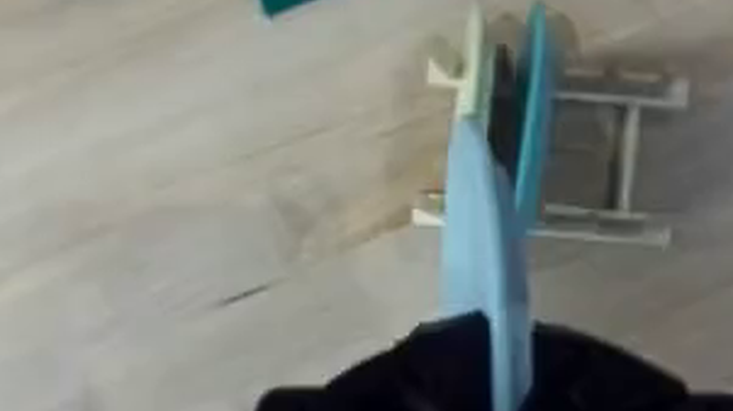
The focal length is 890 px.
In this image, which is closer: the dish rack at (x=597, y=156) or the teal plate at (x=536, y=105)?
the teal plate
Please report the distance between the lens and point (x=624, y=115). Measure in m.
0.425 m
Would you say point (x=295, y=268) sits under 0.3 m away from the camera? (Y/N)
N
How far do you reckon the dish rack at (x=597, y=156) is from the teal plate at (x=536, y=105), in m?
0.119 m
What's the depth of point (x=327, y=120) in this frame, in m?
0.466 m
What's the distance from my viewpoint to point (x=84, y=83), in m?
0.495 m
